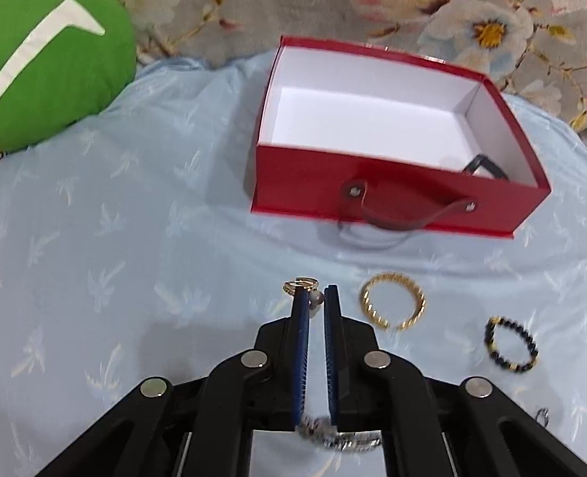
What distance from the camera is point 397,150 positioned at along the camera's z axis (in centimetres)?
41.0

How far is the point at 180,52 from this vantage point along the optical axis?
1.648ft

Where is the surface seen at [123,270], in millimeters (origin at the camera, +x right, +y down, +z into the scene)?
(-160, 32, 279)

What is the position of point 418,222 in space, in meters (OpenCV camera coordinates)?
(0.115, -0.013, 0.286)

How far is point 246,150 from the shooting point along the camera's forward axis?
394 millimetres

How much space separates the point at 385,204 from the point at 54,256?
34.8cm

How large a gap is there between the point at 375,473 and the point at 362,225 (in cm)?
24.2

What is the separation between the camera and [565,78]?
443 mm

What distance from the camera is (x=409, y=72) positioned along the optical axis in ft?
1.395

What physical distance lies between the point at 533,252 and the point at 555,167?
255mm

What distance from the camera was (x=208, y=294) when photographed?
276 mm

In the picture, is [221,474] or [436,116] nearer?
[221,474]

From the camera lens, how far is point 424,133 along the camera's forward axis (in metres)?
0.438

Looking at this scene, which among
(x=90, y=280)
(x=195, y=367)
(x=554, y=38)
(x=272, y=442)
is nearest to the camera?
(x=272, y=442)

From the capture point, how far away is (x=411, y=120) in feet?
1.478

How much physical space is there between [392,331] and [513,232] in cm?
23.6

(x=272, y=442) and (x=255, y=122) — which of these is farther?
(x=255, y=122)

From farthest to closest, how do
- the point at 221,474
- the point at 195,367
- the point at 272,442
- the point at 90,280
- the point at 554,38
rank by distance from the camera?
the point at 554,38 → the point at 90,280 → the point at 195,367 → the point at 272,442 → the point at 221,474

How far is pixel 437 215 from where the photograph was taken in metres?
0.288

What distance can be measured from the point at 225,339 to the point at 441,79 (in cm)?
46.1

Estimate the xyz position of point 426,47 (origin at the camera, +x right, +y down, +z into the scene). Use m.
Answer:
(0.234, -0.338, 0.477)

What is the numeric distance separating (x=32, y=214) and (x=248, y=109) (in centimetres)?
32.2

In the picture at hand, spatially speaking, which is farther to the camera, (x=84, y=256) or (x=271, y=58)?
(x=271, y=58)
